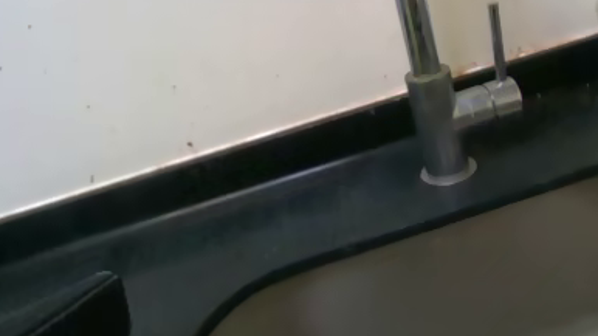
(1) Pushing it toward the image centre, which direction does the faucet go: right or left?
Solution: Left
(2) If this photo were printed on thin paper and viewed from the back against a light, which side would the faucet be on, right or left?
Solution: Left
